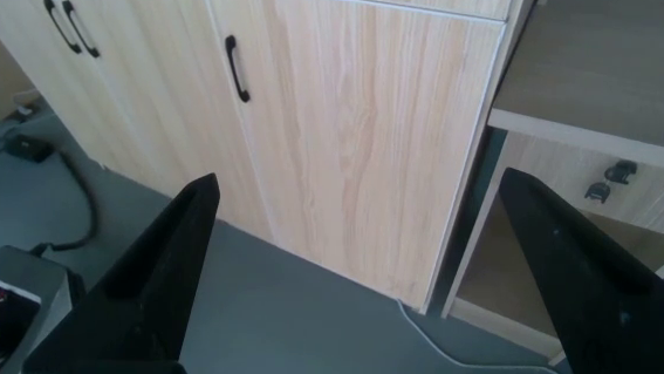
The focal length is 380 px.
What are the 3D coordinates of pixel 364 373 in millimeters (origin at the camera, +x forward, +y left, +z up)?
(910, -80, -457)

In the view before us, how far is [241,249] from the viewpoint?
112.0cm

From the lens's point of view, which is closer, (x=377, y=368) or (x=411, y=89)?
(x=411, y=89)

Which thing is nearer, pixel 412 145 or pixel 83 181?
pixel 412 145

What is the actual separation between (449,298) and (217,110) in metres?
0.677

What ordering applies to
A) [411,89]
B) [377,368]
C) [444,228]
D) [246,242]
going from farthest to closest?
1. [246,242]
2. [377,368]
3. [444,228]
4. [411,89]

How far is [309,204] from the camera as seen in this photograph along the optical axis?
82.4 centimetres

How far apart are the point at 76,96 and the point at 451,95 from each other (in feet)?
3.034

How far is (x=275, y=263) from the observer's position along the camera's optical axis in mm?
1111

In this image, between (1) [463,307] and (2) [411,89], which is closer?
(2) [411,89]

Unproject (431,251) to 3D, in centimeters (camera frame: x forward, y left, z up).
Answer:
(75.8, -19.9, -13.0)

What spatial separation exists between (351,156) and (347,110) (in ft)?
0.316

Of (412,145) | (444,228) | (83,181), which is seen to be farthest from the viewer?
(83,181)

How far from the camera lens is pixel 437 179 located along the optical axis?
2.034ft

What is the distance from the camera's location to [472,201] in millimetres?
731

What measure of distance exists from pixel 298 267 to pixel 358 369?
32.5 centimetres

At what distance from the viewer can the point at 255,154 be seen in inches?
30.70

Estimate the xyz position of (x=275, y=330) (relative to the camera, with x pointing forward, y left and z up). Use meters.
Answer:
(0.988, 0.150, -0.382)

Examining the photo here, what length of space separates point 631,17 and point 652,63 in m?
0.131

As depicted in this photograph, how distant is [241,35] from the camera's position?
0.572 metres

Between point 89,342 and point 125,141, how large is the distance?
1.085m

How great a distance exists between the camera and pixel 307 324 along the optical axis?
39.12 inches

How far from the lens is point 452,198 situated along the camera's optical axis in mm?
637
